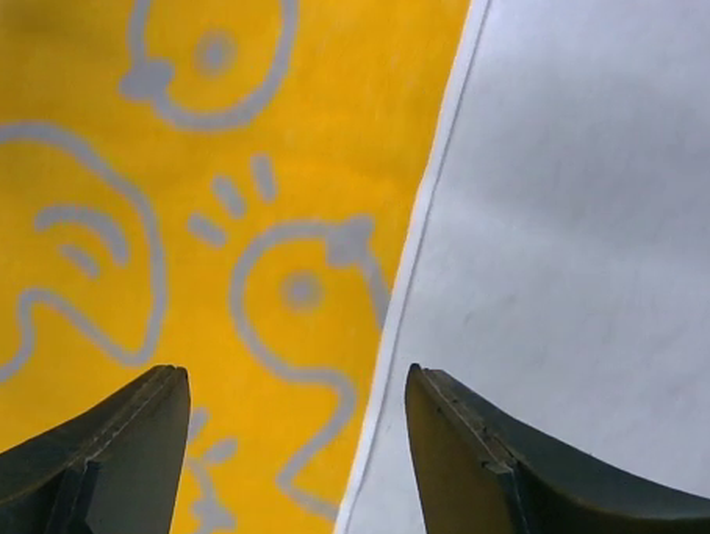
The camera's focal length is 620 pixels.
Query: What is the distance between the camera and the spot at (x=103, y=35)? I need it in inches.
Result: The depth is 10.3 in.
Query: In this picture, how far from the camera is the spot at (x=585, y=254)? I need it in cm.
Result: Depth: 25.7 cm.
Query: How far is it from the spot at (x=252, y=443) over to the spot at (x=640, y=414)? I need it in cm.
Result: Roughly 18.1 cm.
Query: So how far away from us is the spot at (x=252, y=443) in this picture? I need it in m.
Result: It's about 0.311 m away.
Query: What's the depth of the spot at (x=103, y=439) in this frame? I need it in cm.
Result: Estimated at 8.9 cm.
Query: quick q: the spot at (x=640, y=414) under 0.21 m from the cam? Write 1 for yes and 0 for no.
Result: 0
